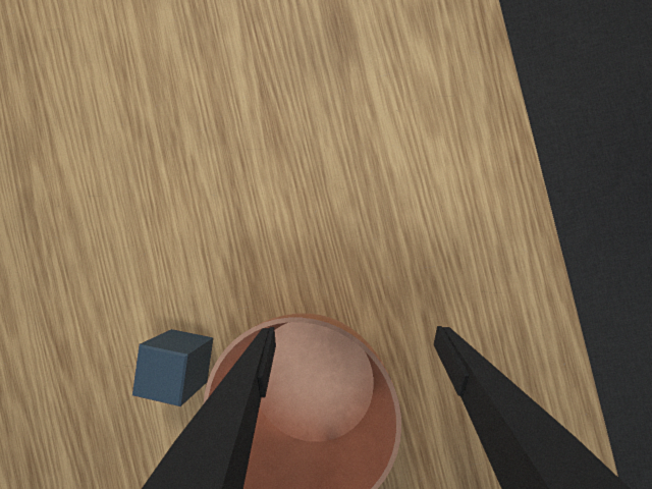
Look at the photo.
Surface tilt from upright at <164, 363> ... 90°
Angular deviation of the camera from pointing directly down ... 7°
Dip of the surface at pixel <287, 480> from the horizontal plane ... 79°
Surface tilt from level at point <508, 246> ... 0°
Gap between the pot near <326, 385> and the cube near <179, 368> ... 2.8 cm
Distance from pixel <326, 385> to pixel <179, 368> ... 11.2 cm
